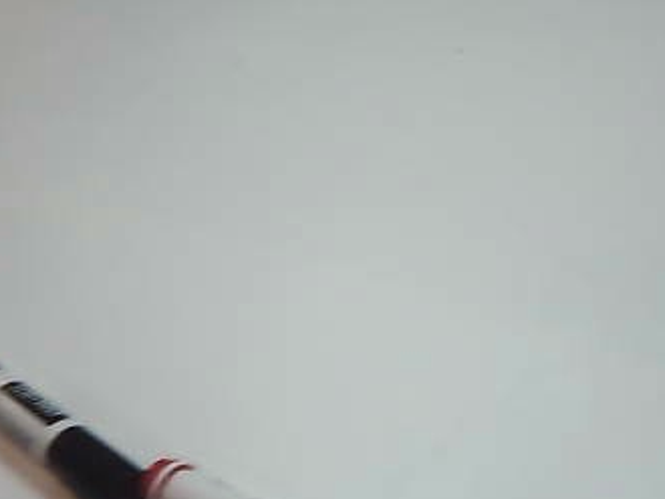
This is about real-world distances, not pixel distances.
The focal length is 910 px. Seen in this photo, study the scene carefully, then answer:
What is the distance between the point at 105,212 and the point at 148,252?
40 millimetres

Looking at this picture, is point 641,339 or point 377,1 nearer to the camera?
point 641,339

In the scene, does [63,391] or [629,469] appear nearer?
[629,469]

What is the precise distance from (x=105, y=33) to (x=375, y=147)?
229 millimetres

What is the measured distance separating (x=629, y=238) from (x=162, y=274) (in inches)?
6.79

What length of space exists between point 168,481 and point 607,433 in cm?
12.3

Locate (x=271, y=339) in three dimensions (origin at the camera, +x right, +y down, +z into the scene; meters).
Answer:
(-0.021, 0.030, 0.309)

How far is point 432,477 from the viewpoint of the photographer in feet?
0.831

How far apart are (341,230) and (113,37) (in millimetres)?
261

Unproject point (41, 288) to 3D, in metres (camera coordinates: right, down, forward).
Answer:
(-0.110, 0.015, 0.350)

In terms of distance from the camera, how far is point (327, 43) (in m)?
0.496

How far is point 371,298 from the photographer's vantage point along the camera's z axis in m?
0.319

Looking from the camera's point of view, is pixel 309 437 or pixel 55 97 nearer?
pixel 309 437

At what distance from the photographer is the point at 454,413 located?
0.271 meters

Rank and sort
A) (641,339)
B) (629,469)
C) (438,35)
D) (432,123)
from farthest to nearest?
(438,35) → (432,123) → (641,339) → (629,469)

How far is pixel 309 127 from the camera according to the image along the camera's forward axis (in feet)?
1.389

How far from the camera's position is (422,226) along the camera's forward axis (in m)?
0.350

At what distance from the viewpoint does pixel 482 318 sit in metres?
0.303

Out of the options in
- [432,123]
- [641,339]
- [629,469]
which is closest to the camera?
[629,469]

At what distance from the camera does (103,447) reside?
0.264 meters

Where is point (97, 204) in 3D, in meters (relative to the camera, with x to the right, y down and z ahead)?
(-0.100, -0.019, 0.394)

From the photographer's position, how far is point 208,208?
0.381m

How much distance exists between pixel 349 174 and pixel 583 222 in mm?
101
